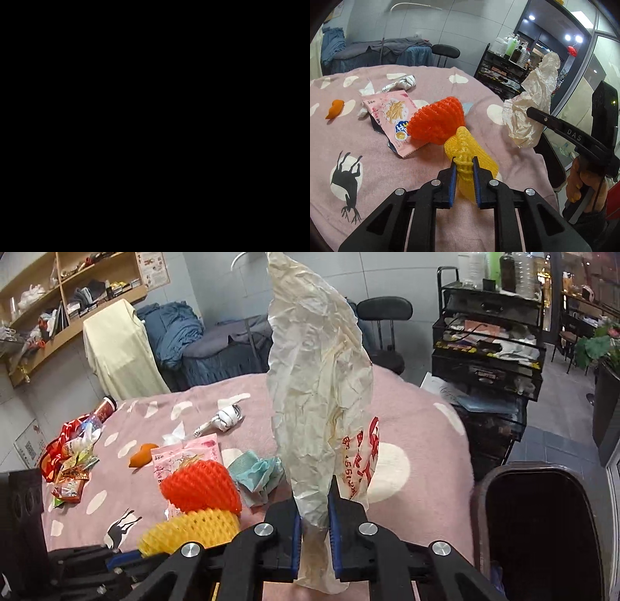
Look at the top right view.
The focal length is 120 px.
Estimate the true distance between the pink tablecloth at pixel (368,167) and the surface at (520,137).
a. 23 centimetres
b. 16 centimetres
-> a.
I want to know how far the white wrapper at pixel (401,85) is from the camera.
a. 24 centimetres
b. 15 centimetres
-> a.
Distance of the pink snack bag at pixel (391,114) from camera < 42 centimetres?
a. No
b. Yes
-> b.
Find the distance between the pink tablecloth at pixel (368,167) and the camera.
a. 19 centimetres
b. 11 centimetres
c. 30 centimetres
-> b.
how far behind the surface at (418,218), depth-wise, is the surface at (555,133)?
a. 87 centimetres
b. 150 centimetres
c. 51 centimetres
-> b.
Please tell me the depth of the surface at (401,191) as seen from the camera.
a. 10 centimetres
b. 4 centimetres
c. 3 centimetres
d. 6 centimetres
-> d.
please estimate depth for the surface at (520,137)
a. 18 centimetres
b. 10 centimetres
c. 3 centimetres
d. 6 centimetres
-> a.
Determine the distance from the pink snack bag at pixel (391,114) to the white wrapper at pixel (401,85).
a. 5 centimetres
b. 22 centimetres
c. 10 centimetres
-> c.
